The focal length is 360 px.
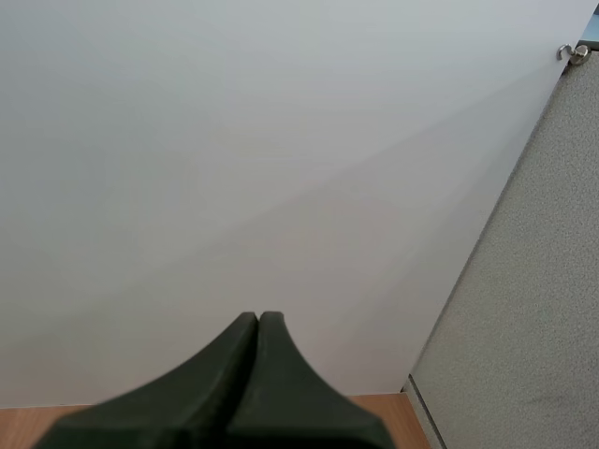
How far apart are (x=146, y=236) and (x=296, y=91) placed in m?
0.25

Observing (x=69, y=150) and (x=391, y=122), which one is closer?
(x=69, y=150)

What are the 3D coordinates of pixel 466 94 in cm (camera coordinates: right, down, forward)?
(19.3, -15.6, 42.2)

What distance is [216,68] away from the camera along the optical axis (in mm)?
356

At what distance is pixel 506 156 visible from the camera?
47.7 centimetres

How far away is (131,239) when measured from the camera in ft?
1.45

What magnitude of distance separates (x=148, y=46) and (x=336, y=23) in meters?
0.18

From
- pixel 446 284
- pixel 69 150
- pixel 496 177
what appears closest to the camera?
pixel 69 150

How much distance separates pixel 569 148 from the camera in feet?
1.39

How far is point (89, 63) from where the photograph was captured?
334 millimetres

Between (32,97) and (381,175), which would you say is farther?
(381,175)

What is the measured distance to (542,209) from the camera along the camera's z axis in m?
0.45

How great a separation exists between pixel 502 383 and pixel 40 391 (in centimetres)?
68.6

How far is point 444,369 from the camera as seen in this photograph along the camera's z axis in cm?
61.0

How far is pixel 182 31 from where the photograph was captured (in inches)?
13.12

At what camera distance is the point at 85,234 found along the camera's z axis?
42.7 cm

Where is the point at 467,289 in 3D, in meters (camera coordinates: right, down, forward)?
(0.260, 0.097, 0.567)

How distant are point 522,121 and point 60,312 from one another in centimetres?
65.4

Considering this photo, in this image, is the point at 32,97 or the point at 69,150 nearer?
the point at 32,97

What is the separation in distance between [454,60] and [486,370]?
1.390 feet

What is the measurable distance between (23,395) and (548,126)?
84.5 cm

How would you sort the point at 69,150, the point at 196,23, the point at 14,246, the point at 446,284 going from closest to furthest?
the point at 196,23, the point at 69,150, the point at 14,246, the point at 446,284

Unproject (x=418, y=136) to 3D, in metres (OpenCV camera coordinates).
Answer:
(0.141, -0.111, 0.437)
